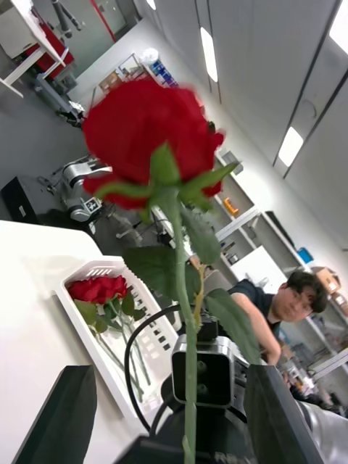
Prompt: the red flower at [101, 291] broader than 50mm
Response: yes

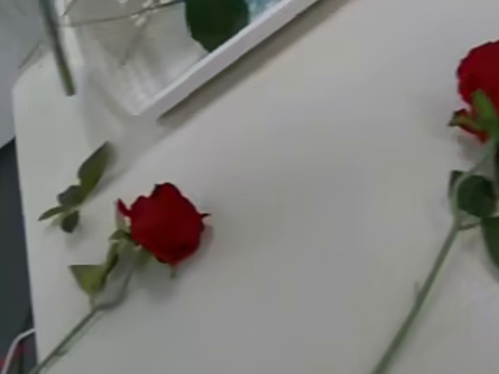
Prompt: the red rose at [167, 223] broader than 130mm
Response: no

